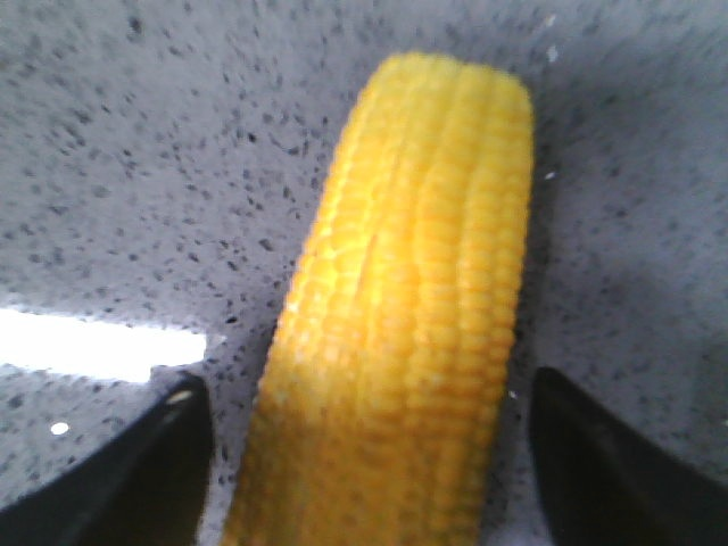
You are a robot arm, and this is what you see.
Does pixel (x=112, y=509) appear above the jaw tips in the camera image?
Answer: No
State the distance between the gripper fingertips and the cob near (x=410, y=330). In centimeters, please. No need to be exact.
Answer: Around 3 cm
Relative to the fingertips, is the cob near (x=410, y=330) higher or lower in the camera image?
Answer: Higher
